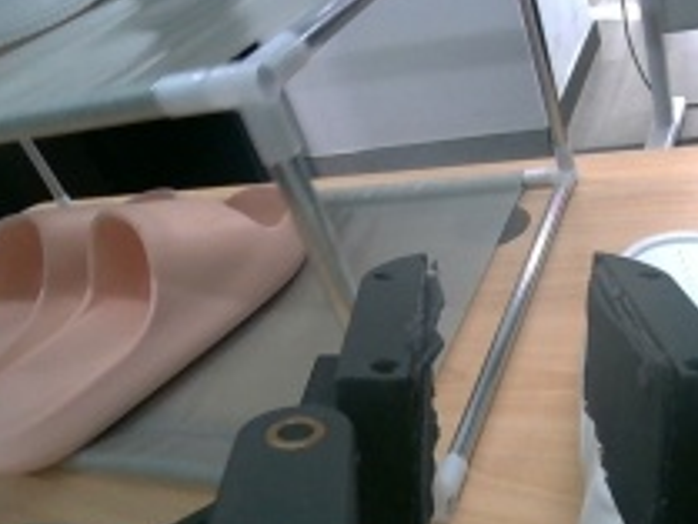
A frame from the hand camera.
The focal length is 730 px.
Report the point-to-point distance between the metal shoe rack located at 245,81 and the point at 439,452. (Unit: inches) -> Around 7.4 inches.
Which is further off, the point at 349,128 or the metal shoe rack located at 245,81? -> The point at 349,128.
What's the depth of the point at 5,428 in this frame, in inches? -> Around 15.3 inches.
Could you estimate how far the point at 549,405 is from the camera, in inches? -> Around 12.4 inches.
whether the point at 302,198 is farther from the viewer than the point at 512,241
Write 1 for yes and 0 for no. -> 0
